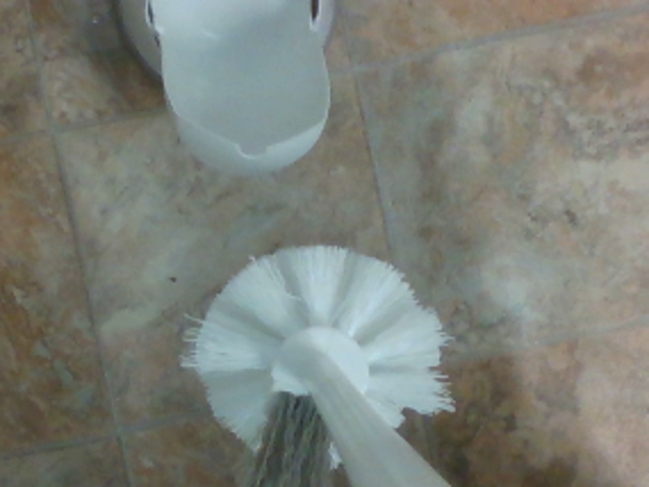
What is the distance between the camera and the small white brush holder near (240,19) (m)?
0.762 m
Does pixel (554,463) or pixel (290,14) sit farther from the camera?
pixel (554,463)
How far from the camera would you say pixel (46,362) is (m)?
0.849 m
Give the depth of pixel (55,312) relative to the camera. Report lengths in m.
0.849 m
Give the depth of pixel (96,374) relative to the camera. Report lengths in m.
0.853 m
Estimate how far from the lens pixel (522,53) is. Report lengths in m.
0.886 m
